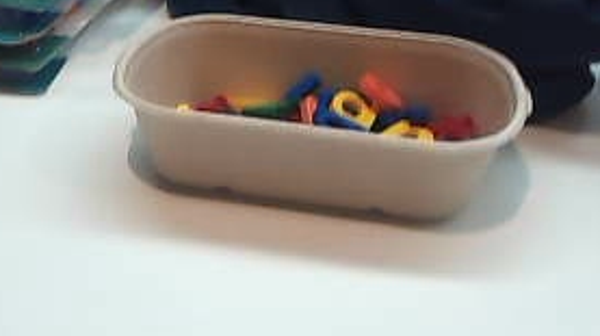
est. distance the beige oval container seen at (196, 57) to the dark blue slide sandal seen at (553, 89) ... 189 mm.
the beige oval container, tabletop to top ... 47 mm.
